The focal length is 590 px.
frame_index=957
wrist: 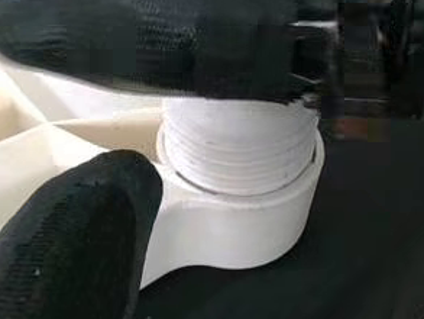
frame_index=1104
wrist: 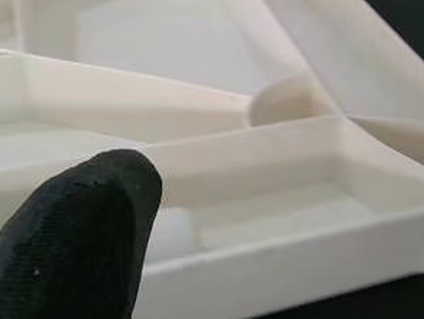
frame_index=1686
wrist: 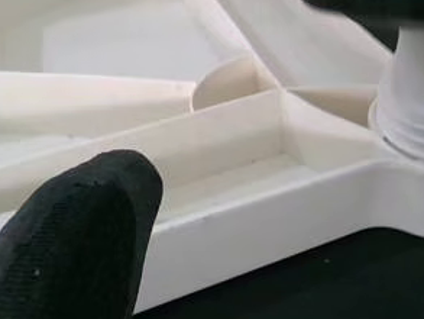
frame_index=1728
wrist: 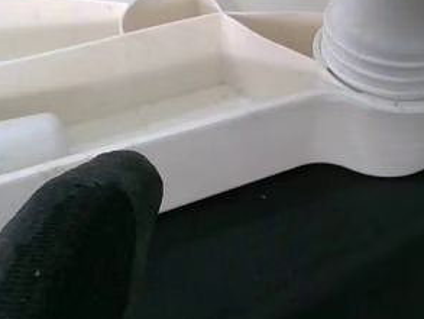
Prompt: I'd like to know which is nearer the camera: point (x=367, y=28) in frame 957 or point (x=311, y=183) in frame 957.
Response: Pretty sure it's point (x=367, y=28) in frame 957.

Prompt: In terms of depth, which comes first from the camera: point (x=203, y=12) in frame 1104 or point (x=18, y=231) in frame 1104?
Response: Point (x=18, y=231) in frame 1104 is closer.

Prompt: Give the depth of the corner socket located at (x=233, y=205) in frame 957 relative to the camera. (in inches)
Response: It's about 7.7 inches away.

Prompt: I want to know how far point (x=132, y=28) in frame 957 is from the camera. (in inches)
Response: Roughly 4.5 inches.

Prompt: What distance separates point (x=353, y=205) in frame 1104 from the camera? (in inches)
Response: 8.5 inches or so.

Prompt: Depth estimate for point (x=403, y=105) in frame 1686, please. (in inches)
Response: Roughly 7.7 inches.

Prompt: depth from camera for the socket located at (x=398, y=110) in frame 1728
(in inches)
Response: Approximately 7.3 inches.

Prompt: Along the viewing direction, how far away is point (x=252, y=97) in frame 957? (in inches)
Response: Estimated at 4.8 inches.

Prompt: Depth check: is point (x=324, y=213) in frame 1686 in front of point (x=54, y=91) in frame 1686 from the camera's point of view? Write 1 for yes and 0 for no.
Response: 1

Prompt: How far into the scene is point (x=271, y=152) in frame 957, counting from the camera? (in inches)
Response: It's roughly 7.3 inches from the lens.

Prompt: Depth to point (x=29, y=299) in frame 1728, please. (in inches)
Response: Maybe 2.7 inches.

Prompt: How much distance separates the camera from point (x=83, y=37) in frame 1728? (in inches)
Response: It's 9.5 inches away.

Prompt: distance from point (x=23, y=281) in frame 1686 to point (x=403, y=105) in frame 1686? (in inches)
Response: approx 6.2 inches

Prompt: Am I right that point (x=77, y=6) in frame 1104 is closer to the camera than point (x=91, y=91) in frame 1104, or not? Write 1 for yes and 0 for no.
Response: 0

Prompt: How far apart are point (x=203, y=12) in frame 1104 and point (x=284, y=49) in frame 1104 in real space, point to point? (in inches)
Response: Close to 3.1 inches.

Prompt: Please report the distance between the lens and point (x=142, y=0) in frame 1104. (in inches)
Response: Close to 12.9 inches.

